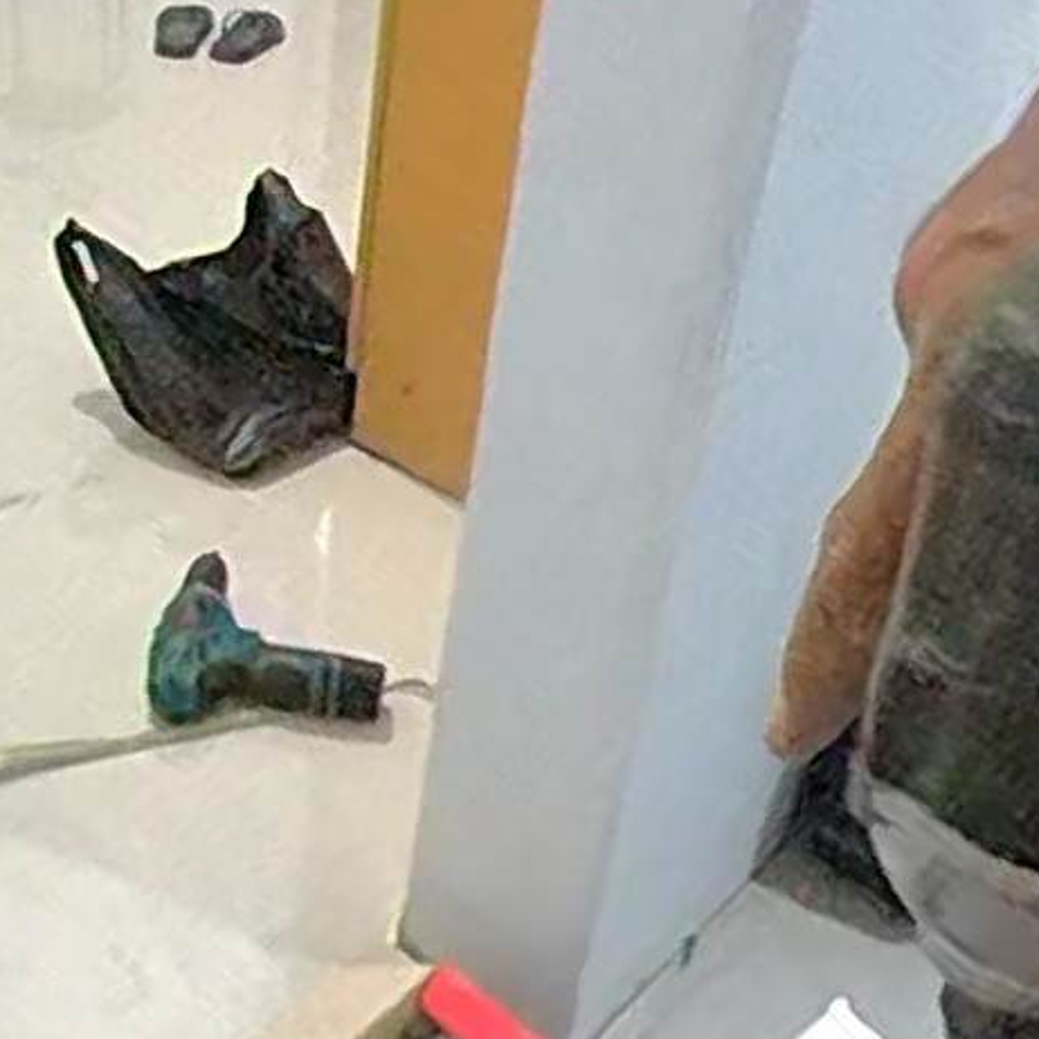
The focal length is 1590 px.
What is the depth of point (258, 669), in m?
1.27
